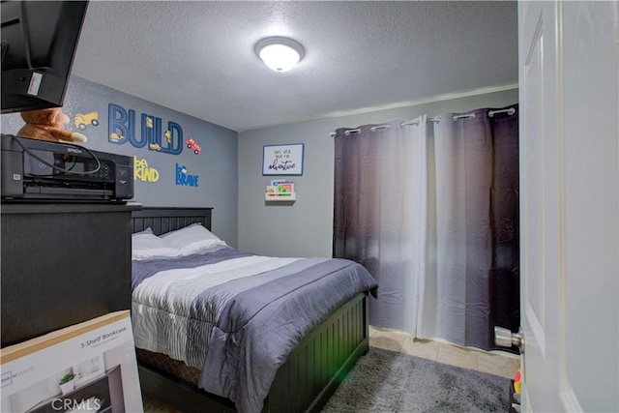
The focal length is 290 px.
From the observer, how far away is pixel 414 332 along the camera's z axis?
2852mm

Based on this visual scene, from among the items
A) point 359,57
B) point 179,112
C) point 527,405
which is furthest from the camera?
point 179,112

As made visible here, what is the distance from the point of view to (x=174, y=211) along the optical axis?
3.24 m

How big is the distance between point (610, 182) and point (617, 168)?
0.02 m

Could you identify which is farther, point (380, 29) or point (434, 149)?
point (434, 149)

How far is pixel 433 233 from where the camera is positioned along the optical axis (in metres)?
2.88

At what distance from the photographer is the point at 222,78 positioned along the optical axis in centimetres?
249

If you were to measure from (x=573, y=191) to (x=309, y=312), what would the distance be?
1426 millimetres

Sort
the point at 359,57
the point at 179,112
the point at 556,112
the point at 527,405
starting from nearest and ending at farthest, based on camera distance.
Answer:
the point at 556,112
the point at 527,405
the point at 359,57
the point at 179,112

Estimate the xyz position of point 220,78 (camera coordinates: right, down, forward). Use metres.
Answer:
(-0.77, -1.09, 2.49)

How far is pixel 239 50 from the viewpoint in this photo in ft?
6.70

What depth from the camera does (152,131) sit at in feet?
10.1

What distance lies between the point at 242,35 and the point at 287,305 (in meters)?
1.68

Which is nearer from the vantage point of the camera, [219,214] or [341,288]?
[341,288]

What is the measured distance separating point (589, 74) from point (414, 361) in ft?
8.42

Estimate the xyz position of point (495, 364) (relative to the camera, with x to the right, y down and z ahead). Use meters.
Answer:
(1.53, 1.29, 2.39)

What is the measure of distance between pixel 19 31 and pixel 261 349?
4.31 feet

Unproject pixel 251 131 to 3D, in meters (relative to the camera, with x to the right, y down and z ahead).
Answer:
(-0.80, -1.05, 4.07)

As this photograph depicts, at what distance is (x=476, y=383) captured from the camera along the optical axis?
210 cm

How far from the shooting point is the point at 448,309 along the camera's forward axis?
275 cm

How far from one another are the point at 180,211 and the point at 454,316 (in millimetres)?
3038

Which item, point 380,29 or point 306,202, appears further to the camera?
point 306,202

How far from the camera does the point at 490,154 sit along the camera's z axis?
2.56 meters
